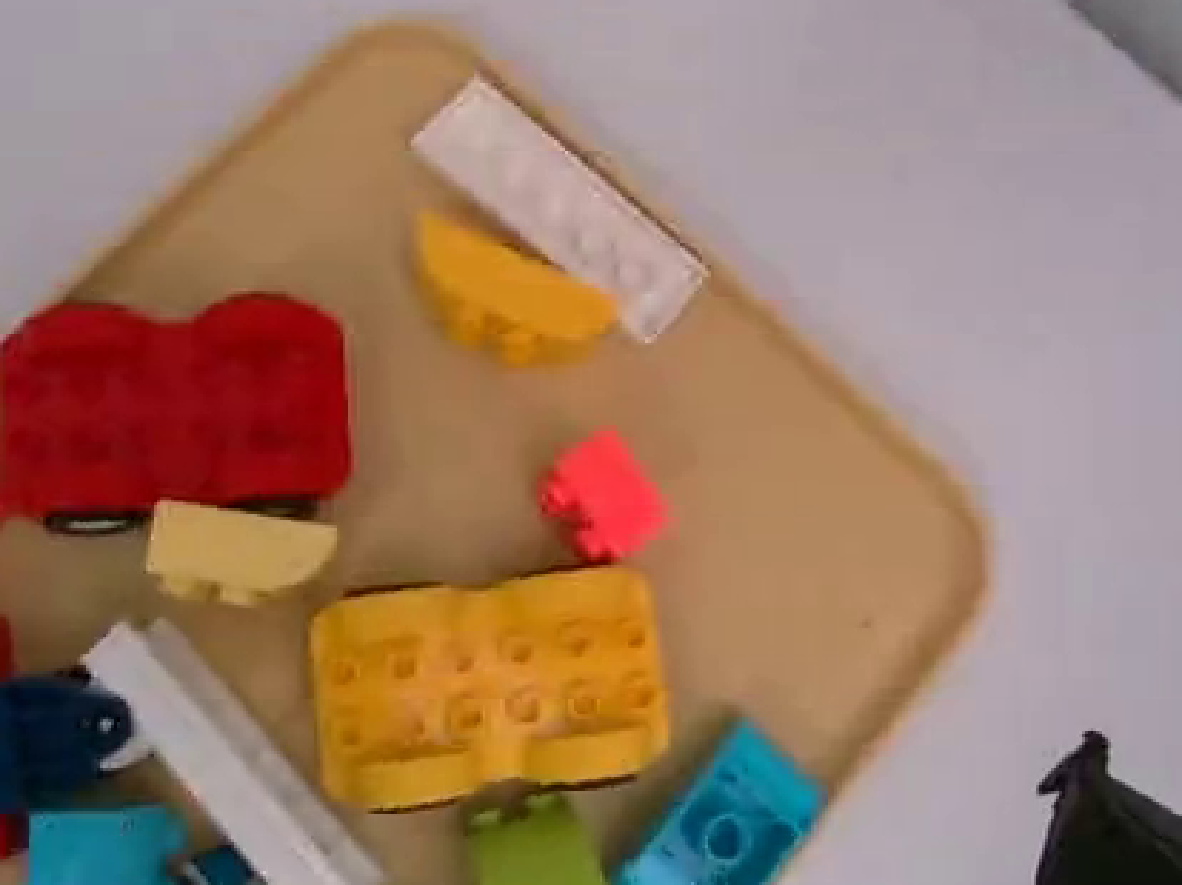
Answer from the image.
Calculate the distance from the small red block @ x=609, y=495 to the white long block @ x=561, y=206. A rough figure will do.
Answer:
It's about 10 cm.
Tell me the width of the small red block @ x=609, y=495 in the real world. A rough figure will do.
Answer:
It's about 3 cm across.
